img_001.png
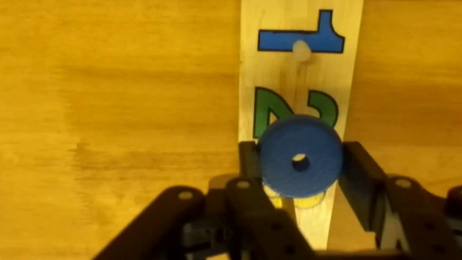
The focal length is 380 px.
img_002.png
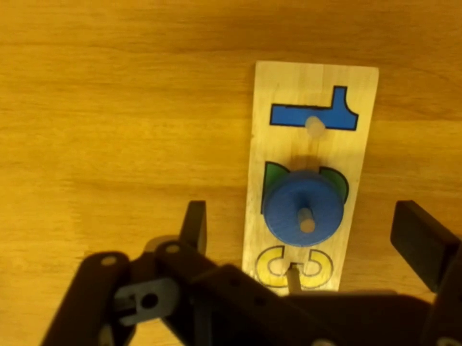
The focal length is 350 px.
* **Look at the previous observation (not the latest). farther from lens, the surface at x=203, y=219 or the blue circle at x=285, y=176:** The blue circle at x=285, y=176.
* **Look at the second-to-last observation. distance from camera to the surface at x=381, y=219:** 131mm.
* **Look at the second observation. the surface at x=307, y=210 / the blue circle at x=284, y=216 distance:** 11mm.
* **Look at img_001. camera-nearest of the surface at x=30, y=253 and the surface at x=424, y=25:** The surface at x=424, y=25.
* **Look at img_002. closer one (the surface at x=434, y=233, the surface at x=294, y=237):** The surface at x=434, y=233.
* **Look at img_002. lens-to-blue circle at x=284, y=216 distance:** 168mm.
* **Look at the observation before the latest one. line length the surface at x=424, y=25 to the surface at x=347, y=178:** 81mm.
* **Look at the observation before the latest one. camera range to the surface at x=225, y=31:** 182mm.
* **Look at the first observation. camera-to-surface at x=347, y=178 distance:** 163mm.
